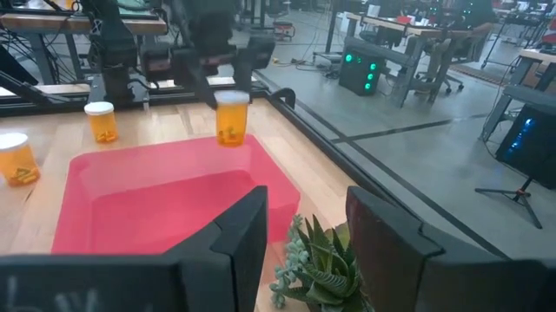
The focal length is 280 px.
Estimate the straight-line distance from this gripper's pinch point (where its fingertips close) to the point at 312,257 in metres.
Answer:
0.166

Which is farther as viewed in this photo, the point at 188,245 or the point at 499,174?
the point at 499,174

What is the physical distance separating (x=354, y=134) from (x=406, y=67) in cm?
143.1

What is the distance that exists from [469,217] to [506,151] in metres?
1.266

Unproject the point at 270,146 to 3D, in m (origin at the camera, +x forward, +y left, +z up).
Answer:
(0.571, 0.016, 0.017)

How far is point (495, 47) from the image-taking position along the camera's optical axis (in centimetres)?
403.6

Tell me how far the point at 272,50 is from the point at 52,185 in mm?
391

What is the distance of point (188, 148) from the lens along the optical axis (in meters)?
0.446

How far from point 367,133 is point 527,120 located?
56.61 inches

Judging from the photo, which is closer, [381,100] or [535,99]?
[535,99]

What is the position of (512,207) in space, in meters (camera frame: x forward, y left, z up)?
(2.086, -1.789, -0.402)

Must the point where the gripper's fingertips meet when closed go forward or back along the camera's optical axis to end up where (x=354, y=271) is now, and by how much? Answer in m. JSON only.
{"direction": "forward", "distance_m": 0.116}

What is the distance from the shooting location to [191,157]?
0.453m

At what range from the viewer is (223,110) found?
36.1 centimetres

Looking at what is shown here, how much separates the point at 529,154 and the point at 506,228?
1051 mm

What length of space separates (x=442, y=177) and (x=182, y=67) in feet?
8.267

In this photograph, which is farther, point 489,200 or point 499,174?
point 499,174

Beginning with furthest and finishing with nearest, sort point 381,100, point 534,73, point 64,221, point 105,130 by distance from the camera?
point 381,100 > point 534,73 > point 105,130 > point 64,221

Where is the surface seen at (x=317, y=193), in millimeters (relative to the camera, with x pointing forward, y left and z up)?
(458, -64, -64)

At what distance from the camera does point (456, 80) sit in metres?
4.381

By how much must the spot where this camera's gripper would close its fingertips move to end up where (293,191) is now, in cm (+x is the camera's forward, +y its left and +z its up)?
(25.6, -0.9, -3.0)

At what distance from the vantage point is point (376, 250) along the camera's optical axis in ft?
0.241

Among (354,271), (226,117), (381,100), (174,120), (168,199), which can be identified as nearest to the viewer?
(354,271)

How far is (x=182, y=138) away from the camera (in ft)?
1.849

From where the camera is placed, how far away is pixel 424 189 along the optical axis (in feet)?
7.109

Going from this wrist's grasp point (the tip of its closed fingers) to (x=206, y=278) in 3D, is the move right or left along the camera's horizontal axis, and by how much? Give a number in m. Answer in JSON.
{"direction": "left", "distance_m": 0.022}

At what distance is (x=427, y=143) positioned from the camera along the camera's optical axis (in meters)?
2.836
